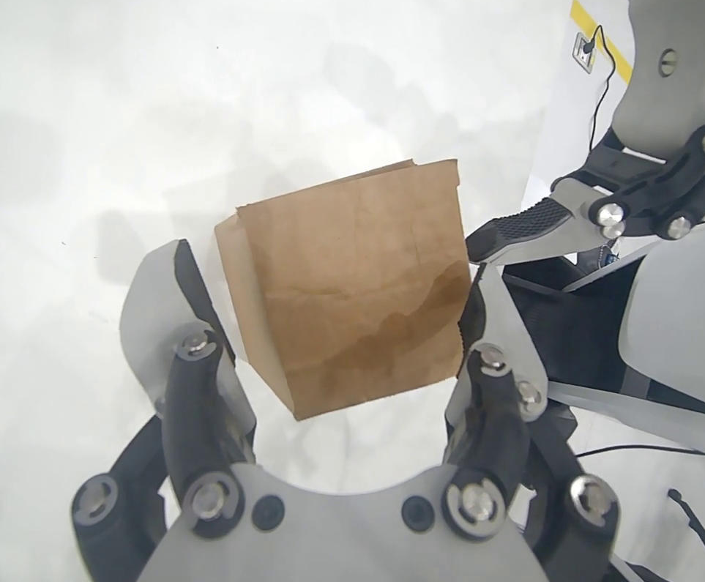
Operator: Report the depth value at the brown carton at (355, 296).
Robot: The brown carton at (355, 296) sits about 0.124 meters away.
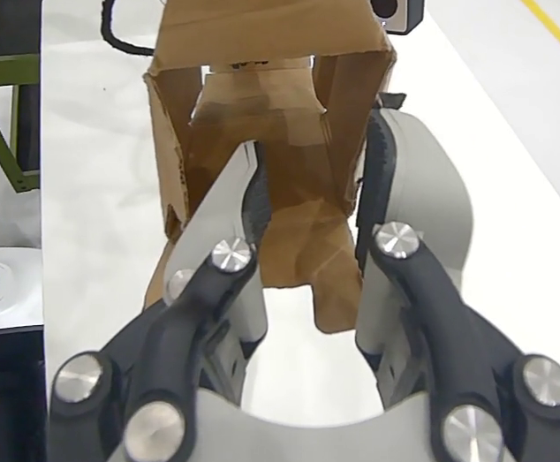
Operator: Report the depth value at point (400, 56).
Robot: Point (400, 56) sits about 0.599 meters away.
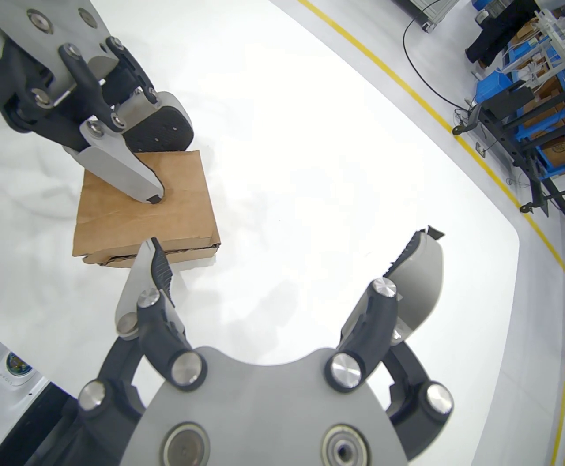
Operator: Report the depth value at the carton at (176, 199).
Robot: The carton at (176, 199) sits about 0.153 meters away.
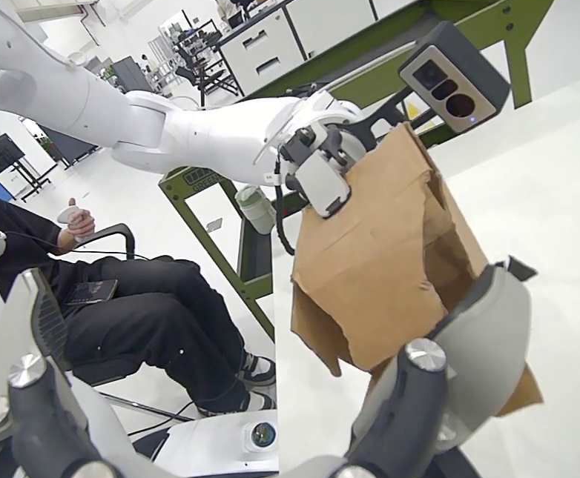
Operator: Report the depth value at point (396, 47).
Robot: Point (396, 47) sits about 0.803 meters away.
